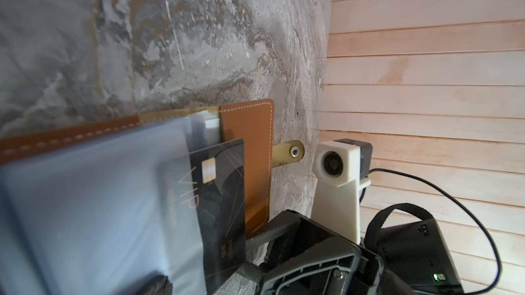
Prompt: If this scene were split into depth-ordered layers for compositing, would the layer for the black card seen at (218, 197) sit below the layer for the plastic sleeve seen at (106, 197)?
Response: Yes.

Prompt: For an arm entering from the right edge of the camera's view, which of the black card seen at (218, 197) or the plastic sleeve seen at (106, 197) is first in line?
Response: The black card.

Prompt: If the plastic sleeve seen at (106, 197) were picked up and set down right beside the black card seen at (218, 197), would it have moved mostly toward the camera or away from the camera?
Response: Away from the camera.

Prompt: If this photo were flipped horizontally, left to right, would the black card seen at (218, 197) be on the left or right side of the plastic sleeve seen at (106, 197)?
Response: Left.

